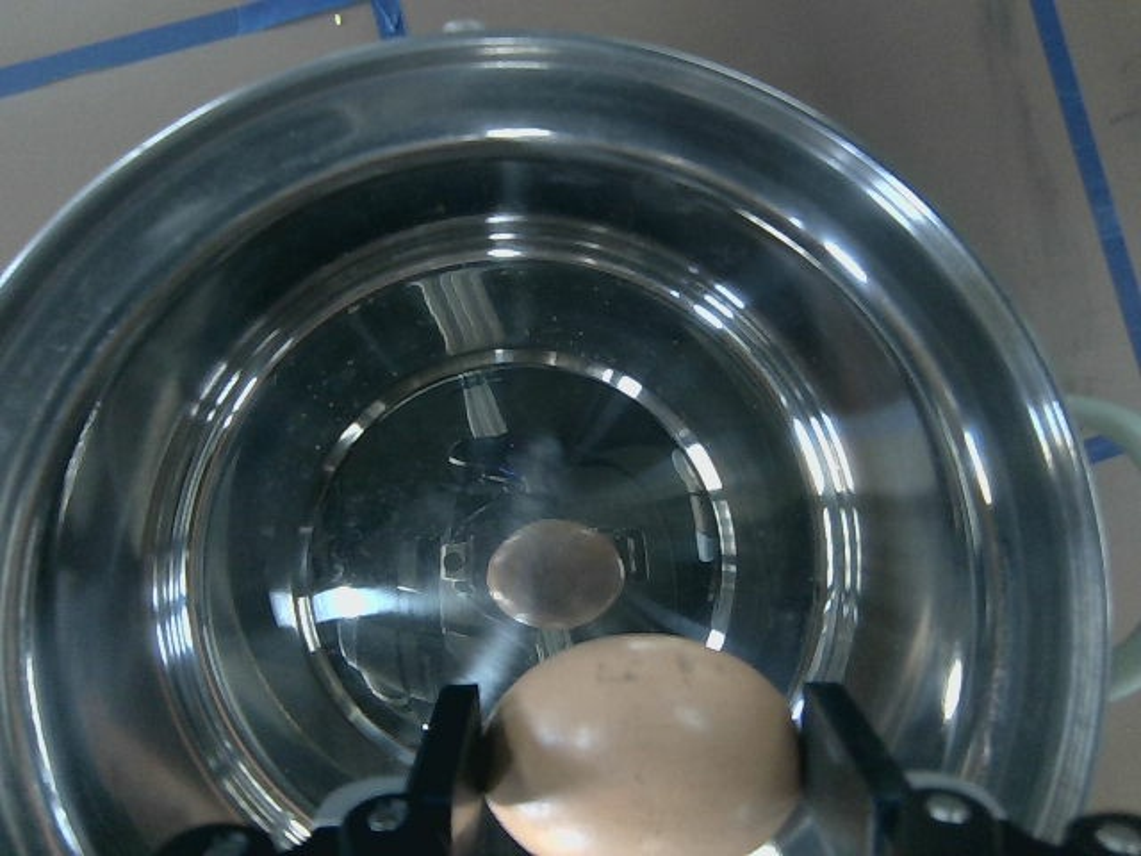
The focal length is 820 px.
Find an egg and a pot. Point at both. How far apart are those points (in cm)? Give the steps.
Egg: at (644, 744), depth ≈ 13.5 cm
Pot: at (307, 393), depth ≈ 24.1 cm
Offset in the image plane ≈ 10.9 cm
Depth offset = 24.1 - 13.5 = 10.6 cm
Distance = √(offset in the image plane² + depth offset²) = √(10.9² + 10.6²) = 15.2 cm
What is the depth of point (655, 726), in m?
0.14
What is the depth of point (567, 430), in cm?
26.2
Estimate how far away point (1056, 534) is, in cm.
17.7
